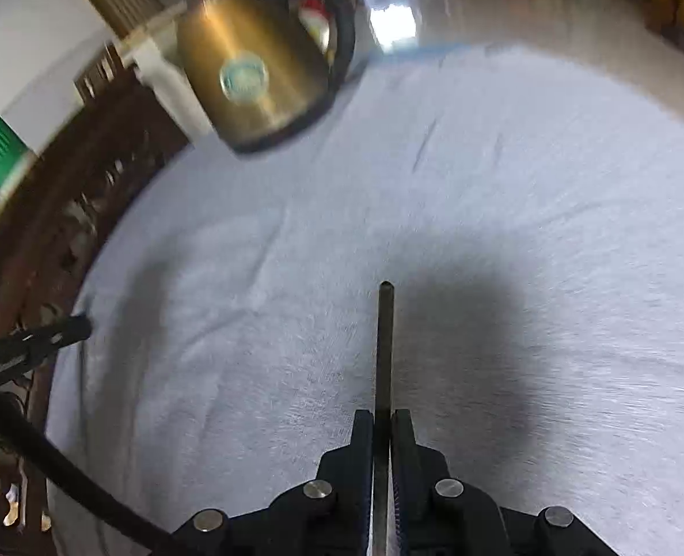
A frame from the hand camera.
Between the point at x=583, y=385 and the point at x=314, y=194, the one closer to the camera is the point at x=583, y=385.
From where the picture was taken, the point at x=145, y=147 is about 69.1 centimeters away.
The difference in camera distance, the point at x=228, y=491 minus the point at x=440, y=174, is -7.8 centimeters.
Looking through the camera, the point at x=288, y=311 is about 27.0 centimeters away.
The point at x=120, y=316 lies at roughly 37.9 centimeters from the camera.
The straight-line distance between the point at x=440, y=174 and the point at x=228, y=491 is 29.9 centimeters.
